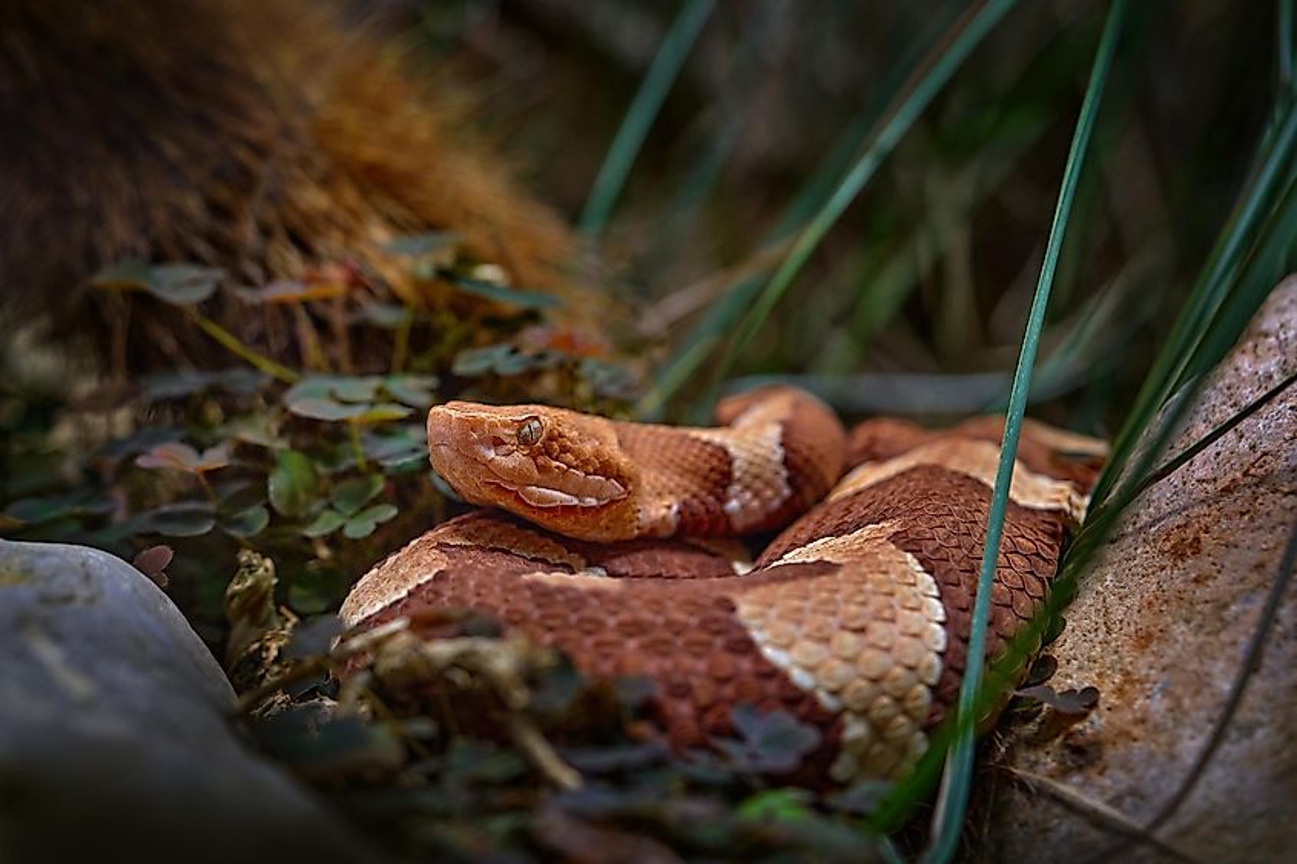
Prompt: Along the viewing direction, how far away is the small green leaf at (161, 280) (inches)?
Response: The camera is 11.9 inches from the small green leaf at (161, 280).

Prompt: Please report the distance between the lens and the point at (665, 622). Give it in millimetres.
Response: It's roughly 222 millimetres from the lens.

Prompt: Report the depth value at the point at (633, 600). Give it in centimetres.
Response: Its depth is about 22.5 centimetres.

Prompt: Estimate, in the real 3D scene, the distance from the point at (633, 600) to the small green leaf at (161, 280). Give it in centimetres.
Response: Around 13.7 centimetres.

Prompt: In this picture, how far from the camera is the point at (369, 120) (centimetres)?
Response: 36.0 centimetres or so.

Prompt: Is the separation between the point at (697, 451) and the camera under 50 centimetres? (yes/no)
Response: Yes.

